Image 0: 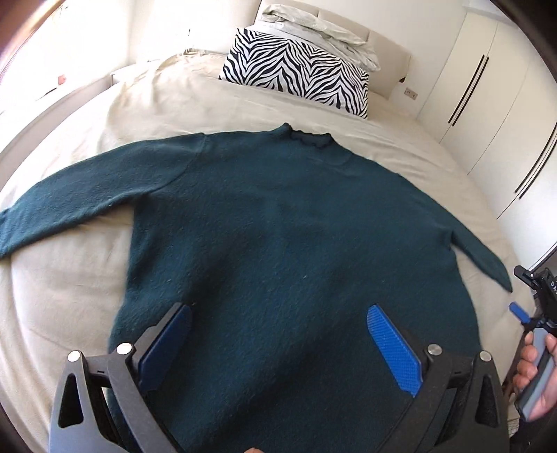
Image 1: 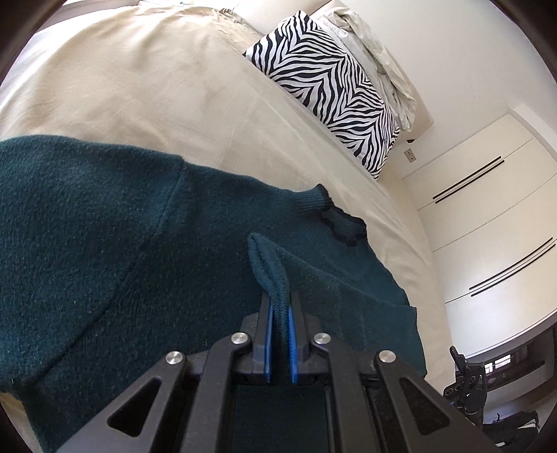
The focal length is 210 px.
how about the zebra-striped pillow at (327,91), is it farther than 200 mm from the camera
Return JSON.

{"value": true}

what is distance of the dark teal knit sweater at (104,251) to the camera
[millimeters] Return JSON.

{"value_mm": 79}

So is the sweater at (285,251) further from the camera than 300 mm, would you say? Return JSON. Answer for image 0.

{"value": false}

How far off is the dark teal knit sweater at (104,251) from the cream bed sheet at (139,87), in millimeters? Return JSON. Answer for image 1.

{"value_mm": 175}

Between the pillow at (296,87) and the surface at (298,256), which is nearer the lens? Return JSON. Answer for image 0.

{"value": "surface at (298,256)"}

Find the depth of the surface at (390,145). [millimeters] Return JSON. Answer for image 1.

{"value_mm": 657}

